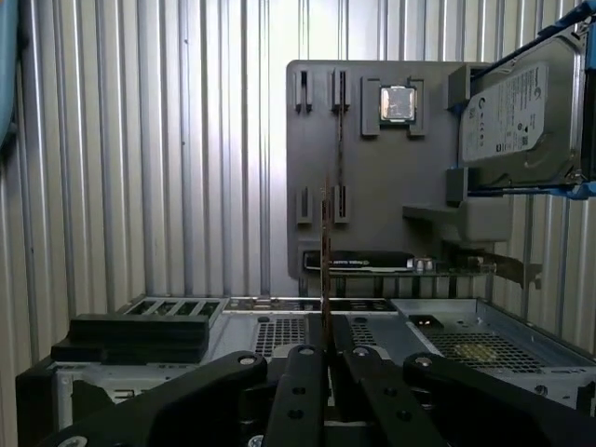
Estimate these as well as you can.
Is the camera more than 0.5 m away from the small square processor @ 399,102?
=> nope
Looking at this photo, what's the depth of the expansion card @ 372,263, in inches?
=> ~11.9 in
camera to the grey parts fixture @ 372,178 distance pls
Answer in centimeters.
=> ~36.4 cm
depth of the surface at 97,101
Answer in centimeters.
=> ~36.0 cm
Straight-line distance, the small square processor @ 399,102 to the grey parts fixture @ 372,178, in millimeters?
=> ~75 mm
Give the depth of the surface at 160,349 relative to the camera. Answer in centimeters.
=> ~22.7 cm
